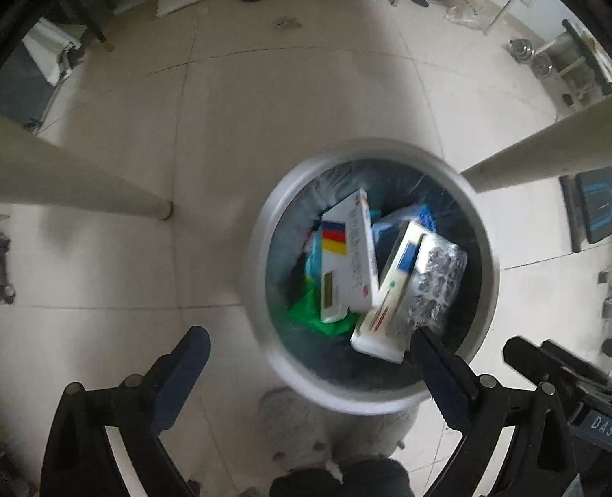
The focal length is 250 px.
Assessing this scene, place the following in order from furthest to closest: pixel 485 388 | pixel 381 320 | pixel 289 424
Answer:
pixel 289 424, pixel 381 320, pixel 485 388

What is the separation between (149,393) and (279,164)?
1.560 ft

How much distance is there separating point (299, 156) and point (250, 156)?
0.101 metres

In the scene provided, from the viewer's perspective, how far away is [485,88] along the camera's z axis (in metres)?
0.512

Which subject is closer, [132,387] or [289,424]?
[132,387]

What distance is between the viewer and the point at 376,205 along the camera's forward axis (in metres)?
0.300

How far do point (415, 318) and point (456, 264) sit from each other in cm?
7.8

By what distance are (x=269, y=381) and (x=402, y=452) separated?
1.416 ft

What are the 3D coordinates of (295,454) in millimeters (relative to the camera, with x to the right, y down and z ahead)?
(-27, 458, 418)

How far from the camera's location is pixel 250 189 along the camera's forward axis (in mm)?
486

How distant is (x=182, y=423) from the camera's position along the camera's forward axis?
0.463 meters

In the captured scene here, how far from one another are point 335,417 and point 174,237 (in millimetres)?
529

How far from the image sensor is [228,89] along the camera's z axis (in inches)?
19.48

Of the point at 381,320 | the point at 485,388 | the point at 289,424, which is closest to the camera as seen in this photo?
the point at 485,388

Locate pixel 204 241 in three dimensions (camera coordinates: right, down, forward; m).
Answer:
(-0.212, -0.016, 0.492)

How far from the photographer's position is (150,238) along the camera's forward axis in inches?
19.26

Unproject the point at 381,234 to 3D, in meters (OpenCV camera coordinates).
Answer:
(0.085, -0.016, 0.274)

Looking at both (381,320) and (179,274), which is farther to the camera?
(179,274)

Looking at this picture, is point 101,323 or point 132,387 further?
point 101,323

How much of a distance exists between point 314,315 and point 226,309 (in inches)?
11.76

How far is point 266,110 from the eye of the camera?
1.605 ft

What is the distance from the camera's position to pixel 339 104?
0.489 meters

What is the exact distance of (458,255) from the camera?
246 mm
